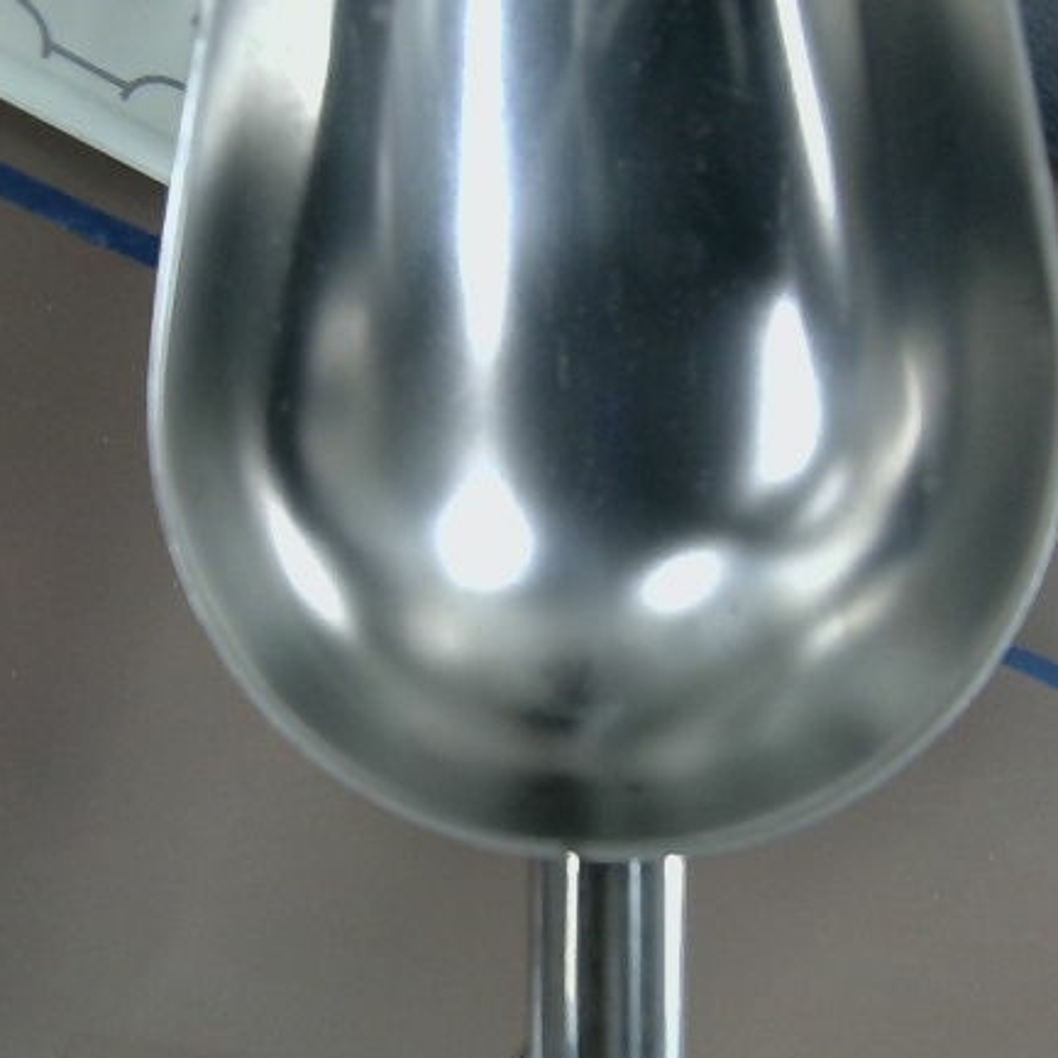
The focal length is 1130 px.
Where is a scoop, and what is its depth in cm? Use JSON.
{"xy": [609, 416], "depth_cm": 15.2}
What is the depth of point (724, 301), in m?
0.155
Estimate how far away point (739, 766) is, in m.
0.143
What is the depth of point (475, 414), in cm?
15.2
